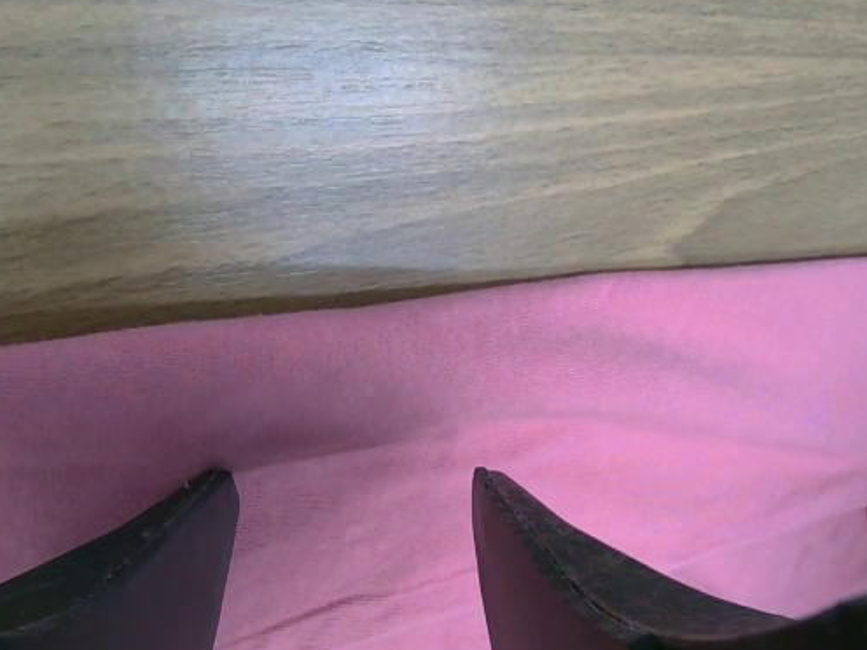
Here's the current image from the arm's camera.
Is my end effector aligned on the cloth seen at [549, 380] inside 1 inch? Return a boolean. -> false
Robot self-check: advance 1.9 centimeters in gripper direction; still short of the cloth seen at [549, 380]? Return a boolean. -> true
